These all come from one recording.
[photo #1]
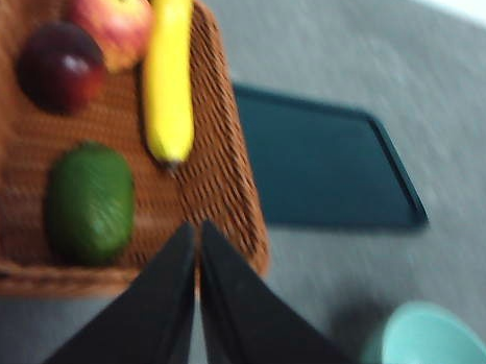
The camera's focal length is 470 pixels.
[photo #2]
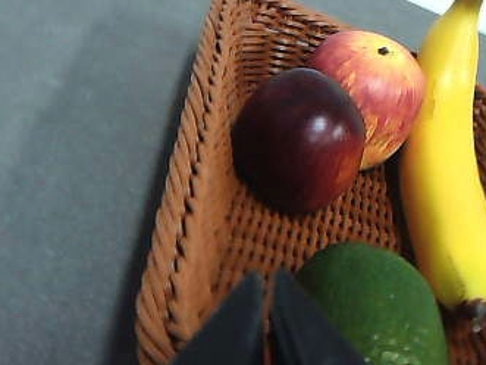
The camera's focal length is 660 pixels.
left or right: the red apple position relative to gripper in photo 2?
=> right
